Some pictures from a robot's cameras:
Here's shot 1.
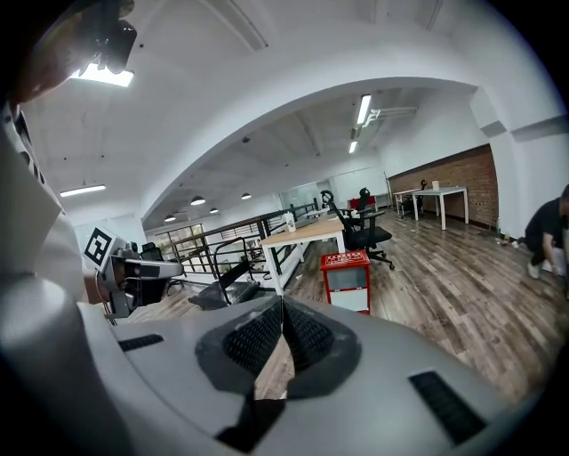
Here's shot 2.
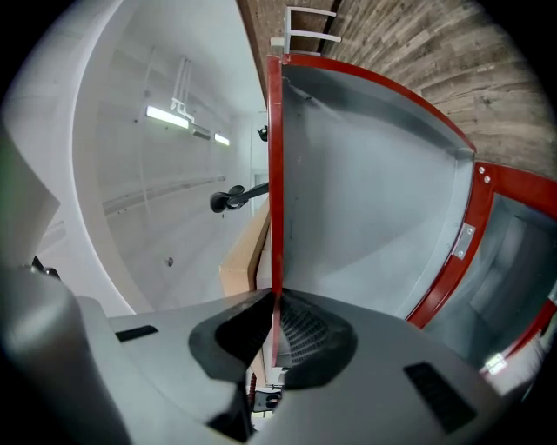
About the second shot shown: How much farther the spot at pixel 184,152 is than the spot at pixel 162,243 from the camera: 0.4 m.
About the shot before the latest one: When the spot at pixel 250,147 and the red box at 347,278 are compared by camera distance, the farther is the spot at pixel 250,147.
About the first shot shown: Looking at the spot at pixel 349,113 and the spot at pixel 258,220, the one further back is the spot at pixel 349,113.
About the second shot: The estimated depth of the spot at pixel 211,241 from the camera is 5.0 m.
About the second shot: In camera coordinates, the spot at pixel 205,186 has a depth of 4.4 m.
